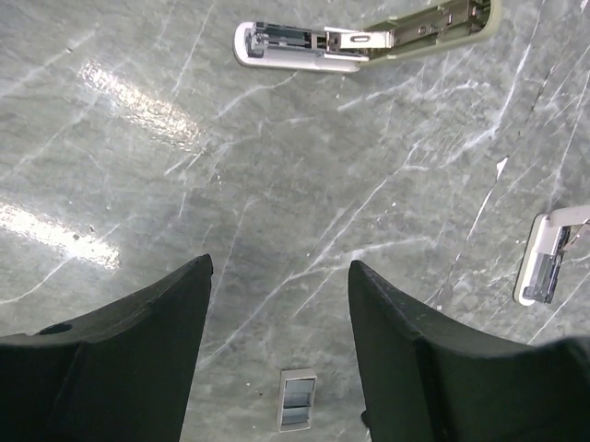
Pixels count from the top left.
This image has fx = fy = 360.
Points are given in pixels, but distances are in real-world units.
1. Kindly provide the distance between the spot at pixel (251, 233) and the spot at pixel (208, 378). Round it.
I'd say 13 centimeters.
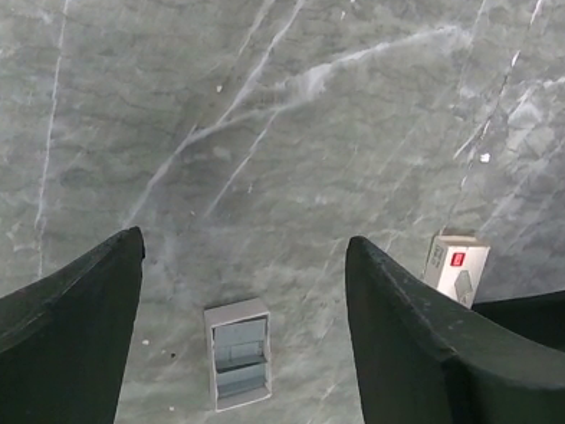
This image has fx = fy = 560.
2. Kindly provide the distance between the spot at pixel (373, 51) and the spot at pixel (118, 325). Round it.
I'd say 19 centimeters.
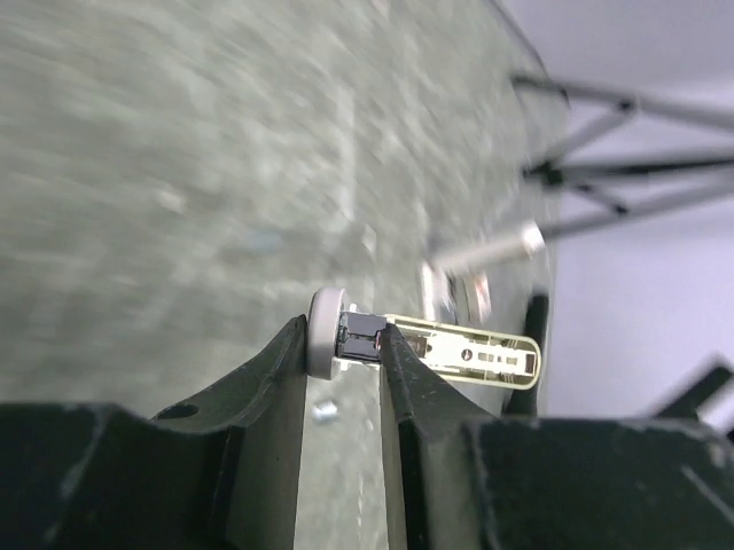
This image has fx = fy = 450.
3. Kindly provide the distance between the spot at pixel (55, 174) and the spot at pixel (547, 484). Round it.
I'd say 23 centimeters.
